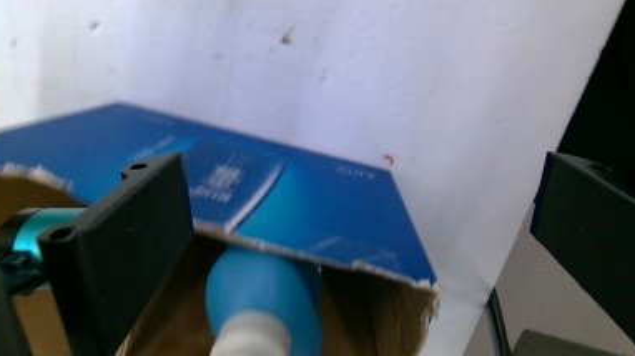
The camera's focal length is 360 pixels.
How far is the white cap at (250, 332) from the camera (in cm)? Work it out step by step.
True size ≈ 2.9 cm
Edges: (220, 332), (288, 332)
Apparent size = 288 − 220 = 68 px
Distance from the camera = focal length × true size ÷ apparent size = 360 × 2.9 ÷ 68 = 15.4 cm
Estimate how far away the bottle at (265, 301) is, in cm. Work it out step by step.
True size ≈ 5.3 cm
Edges: (206, 301), (316, 301)
Apparent size = 316 − 206 = 110 px
Distance from the camera = focal length × true size ÷ apparent size = 360 × 5.3 ÷ 110 = 17.3 cm
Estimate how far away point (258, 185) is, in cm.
22.2
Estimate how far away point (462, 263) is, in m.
0.361
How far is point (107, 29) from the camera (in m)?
0.291
